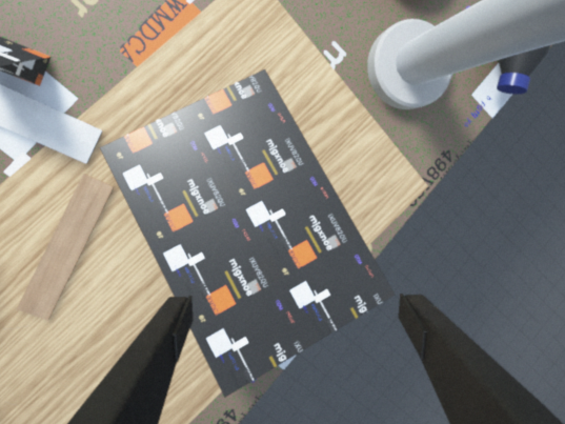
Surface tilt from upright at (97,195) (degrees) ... 90
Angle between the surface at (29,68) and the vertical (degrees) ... 0
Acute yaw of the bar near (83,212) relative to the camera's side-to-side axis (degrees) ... 64
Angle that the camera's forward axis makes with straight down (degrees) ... 13
